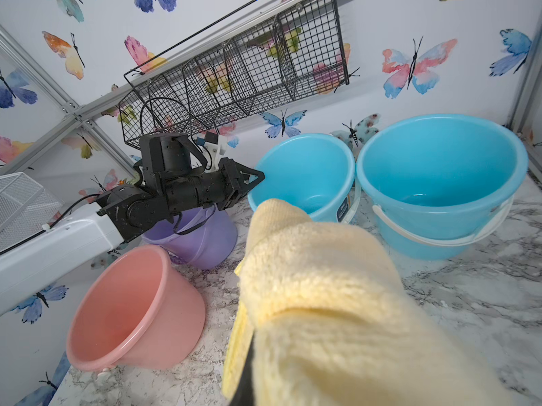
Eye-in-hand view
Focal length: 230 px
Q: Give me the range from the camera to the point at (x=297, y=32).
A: ~50 cm
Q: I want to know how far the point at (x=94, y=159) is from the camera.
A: ~78 cm
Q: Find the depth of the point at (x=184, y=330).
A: ~45 cm
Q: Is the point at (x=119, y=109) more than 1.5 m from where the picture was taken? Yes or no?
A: no
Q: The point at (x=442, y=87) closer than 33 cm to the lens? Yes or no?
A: no
